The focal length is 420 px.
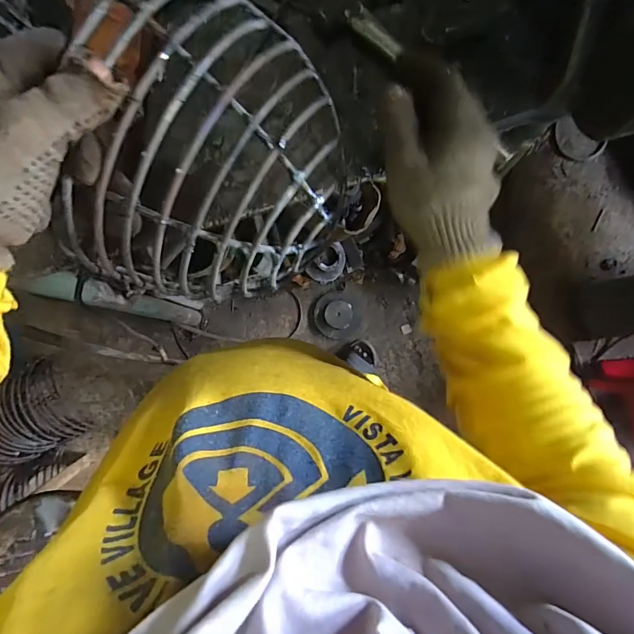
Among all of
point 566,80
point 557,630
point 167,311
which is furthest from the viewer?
point 167,311

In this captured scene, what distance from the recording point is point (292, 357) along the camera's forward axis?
34.9cm

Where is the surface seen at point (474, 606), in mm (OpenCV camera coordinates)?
(62, 113, 164)

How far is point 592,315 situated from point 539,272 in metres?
0.201

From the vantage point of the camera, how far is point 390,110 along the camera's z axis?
29.0cm

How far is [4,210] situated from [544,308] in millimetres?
1426

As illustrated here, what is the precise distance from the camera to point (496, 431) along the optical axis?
12.52 inches

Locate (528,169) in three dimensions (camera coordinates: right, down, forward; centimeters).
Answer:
(66.5, -46.1, 129.7)

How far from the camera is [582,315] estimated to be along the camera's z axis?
4.223ft

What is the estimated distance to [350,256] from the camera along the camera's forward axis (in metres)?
1.262

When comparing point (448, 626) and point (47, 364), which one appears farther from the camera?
point (47, 364)

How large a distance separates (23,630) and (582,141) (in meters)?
1.520

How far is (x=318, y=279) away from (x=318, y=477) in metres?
0.989

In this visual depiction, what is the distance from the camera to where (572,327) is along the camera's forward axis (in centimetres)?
131.2

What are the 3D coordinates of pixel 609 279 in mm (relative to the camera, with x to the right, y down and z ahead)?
(881, -114, 1236)

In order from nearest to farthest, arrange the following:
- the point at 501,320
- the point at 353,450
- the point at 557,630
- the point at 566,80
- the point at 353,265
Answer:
1. the point at 557,630
2. the point at 353,450
3. the point at 501,320
4. the point at 566,80
5. the point at 353,265

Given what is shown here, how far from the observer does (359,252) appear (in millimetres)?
1262

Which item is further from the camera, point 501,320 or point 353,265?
point 353,265

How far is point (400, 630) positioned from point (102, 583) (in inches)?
4.91

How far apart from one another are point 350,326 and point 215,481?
1.106 metres

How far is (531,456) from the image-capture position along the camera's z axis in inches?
11.78

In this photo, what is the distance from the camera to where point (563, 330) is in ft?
4.334

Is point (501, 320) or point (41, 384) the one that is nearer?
point (501, 320)
